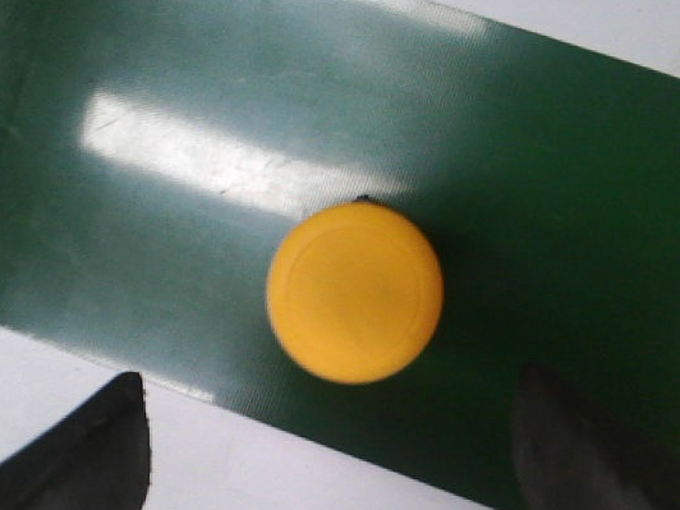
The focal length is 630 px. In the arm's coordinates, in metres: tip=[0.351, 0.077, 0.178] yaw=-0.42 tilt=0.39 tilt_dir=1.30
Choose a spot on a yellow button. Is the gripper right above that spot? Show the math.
Yellow button: at (354, 278)
Going straight down, the gripper lands at: (352, 388)
Offset right in the picture ≈ 0.001 m
Offset up in the picture ≈ 0.025 m
Picture right, in the arm's axes = (cos(yaw), sin(yaw)) = (cos(-0.42), sin(-0.42)) = (0.913, -0.408)
Picture up, in the arm's axes = (-sin(yaw), cos(yaw)) = (0.408, 0.913)
Move = offset right · picture right + offset up · picture up = 0.001 · (0.913, -0.408) + 0.025 · (0.408, 0.913) = (0.011, 0.022) m
Target = tip + move = (0.351, 0.077) + (0.011, 0.022) = (0.362, 0.099) m
Distance to move = √(0.011² + 0.022²) = 0.025 m
Lined up (within 0.02 m)? 0.025 ≥ 0.02, so no
